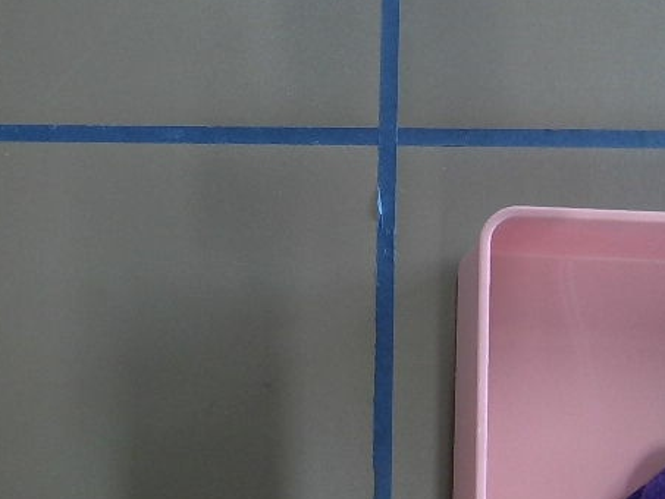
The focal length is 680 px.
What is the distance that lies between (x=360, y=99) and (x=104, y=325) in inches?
7.53

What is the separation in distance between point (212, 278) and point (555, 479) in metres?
0.21

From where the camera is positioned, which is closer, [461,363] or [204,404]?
[461,363]

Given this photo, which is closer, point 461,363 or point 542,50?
point 461,363

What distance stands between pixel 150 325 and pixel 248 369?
0.06 metres

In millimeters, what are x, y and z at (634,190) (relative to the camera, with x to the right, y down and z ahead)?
(165, -33, 379)

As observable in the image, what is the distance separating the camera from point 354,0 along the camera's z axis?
1.269 ft

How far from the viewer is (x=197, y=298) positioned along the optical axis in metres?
0.38

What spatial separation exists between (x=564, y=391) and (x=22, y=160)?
0.33 m

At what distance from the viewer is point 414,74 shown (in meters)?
0.38

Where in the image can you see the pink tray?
(515,370)

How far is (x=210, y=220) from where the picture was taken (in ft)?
1.24

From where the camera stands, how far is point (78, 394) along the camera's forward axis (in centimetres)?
37.1

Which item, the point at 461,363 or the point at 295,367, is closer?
the point at 461,363

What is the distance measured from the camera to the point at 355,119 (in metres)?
0.38

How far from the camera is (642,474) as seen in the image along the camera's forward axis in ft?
1.20

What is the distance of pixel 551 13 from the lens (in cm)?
38.5

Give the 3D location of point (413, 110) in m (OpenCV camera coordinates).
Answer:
(0.045, -0.078, 0.382)
